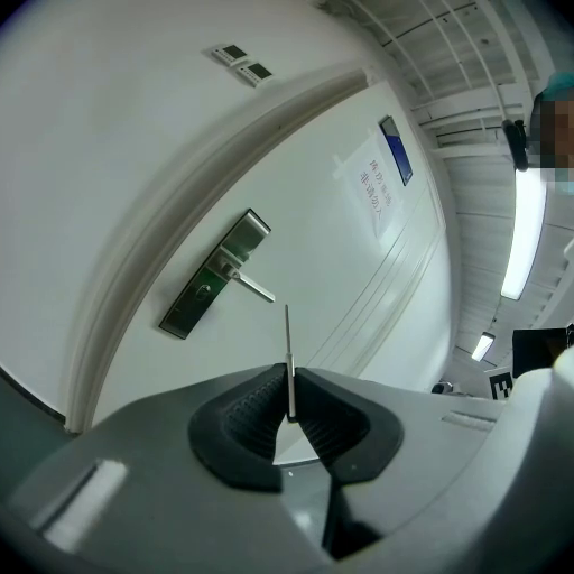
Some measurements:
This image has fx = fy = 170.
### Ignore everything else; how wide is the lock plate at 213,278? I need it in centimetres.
6.7 centimetres

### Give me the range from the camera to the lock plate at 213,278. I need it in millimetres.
337 millimetres

